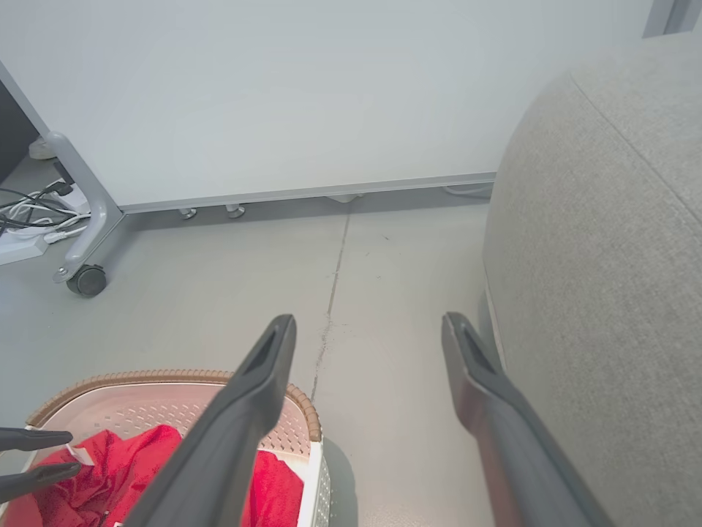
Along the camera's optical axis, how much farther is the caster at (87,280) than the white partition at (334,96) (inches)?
approximately 3.9 inches
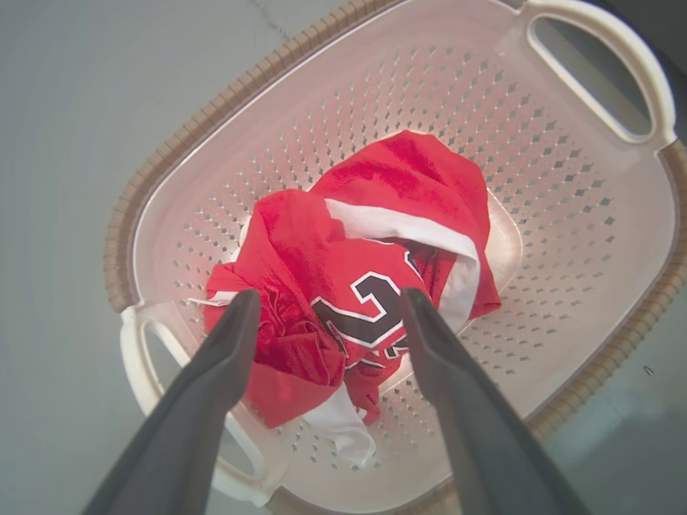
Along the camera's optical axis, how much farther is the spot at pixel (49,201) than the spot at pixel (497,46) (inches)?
approximately 4.7 inches
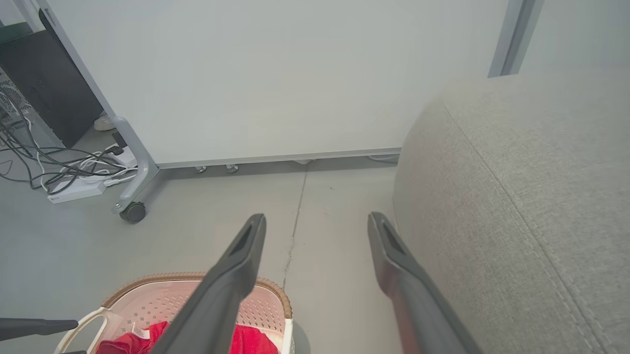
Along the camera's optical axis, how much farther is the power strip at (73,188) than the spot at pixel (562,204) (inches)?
approximately 27.8 inches
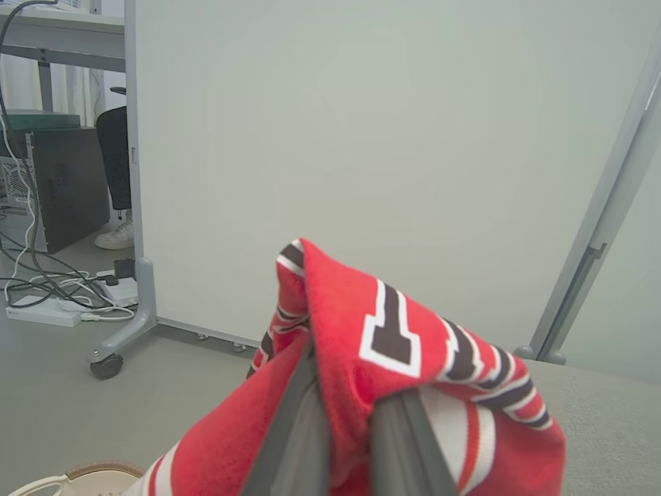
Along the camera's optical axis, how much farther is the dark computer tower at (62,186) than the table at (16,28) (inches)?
approximately 21.3 inches
